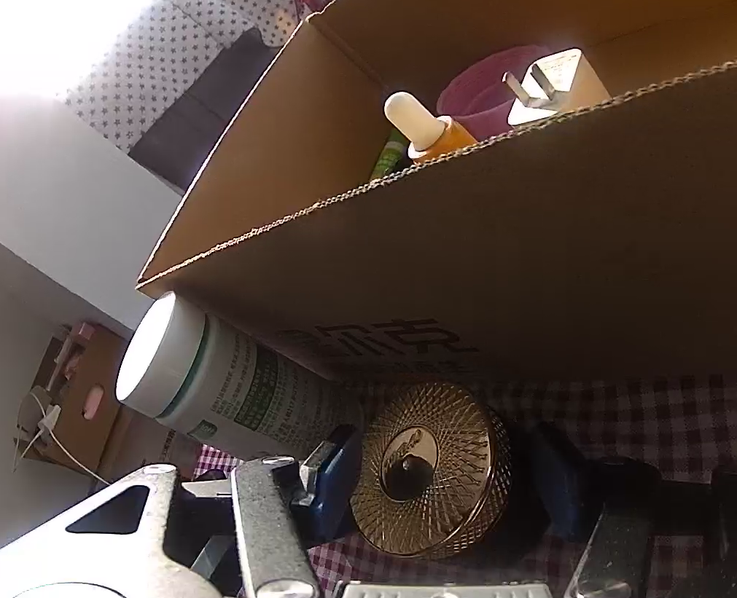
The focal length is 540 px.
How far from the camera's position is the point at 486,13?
0.266 meters

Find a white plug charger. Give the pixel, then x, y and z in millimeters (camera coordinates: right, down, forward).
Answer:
[560, 90], at (69, -78, 182)

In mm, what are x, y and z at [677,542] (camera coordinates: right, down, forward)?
(72, 59, 106)

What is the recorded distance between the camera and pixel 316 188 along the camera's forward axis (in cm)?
30.9

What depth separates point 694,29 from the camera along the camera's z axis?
20.7 cm

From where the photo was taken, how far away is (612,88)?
0.753 ft

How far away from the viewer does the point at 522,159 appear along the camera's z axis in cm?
8.6

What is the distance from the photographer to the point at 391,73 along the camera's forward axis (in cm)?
33.2

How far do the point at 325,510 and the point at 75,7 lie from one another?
1.937 metres

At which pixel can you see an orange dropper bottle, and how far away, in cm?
[429,130], 15.9 cm

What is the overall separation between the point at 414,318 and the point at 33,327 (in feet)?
4.586

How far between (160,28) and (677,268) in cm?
119.4

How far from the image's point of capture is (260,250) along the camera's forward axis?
0.505 feet

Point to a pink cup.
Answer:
(487, 94)

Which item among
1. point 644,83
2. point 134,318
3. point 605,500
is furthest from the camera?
point 134,318

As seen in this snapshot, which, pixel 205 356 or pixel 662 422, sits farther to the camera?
pixel 205 356

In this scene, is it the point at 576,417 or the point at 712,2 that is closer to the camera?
the point at 576,417

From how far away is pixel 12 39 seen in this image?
51.72 inches

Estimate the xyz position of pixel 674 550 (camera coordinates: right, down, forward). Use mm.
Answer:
(71, 61, 105)

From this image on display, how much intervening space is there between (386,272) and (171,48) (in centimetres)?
110.8

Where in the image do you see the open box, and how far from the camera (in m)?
(669,247), 0.093 m
